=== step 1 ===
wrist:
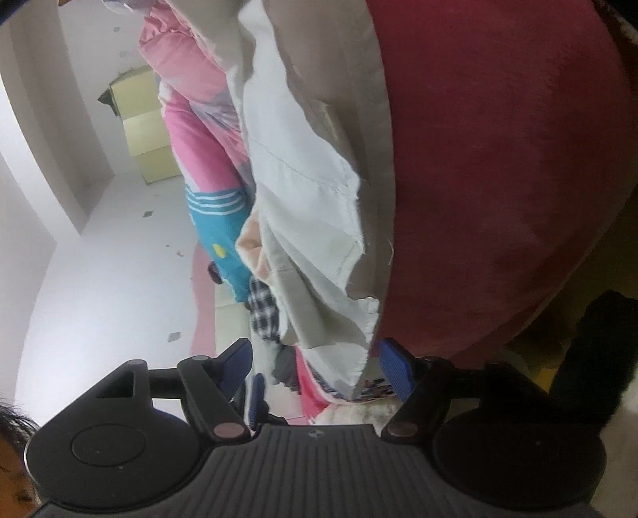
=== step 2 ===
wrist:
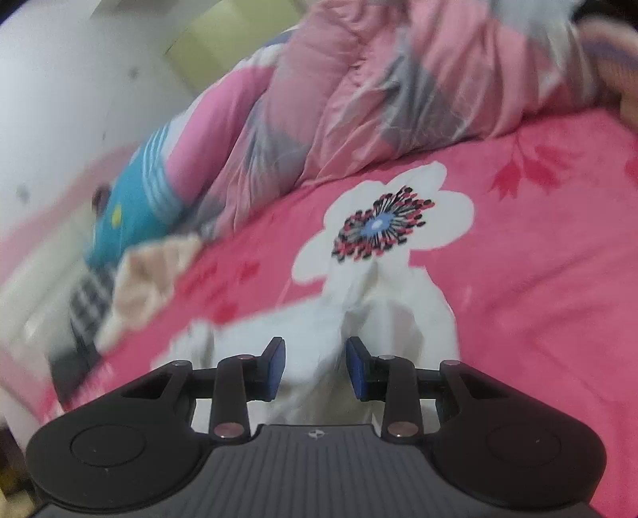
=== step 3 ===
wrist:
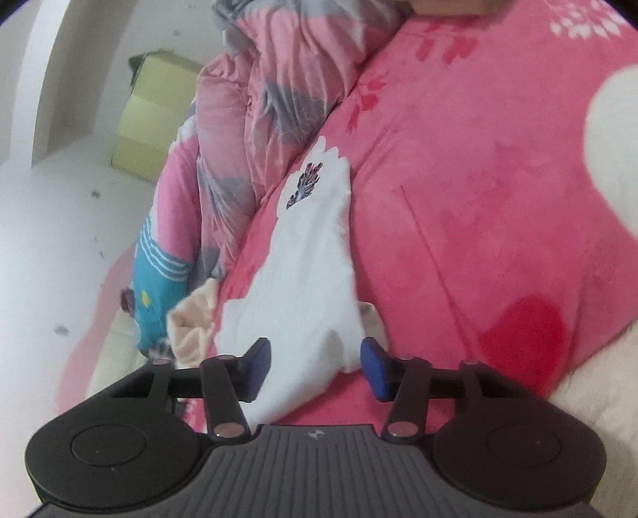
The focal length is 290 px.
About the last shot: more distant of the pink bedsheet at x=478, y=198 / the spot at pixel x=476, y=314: the pink bedsheet at x=478, y=198
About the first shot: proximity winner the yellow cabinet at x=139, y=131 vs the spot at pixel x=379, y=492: the spot at pixel x=379, y=492
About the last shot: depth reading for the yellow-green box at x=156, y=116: 184 cm
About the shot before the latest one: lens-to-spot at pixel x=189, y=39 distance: 157 cm
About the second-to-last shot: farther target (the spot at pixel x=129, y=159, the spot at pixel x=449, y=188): the spot at pixel x=129, y=159
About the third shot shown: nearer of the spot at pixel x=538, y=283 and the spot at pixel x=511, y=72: the spot at pixel x=538, y=283
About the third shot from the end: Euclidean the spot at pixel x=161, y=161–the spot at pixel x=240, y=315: 169 cm
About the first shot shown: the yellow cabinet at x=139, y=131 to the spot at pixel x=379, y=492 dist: 266 cm
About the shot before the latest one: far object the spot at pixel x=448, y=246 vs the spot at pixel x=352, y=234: the spot at pixel x=352, y=234
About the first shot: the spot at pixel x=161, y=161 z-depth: 220 cm
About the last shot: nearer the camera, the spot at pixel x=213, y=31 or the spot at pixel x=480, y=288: the spot at pixel x=480, y=288
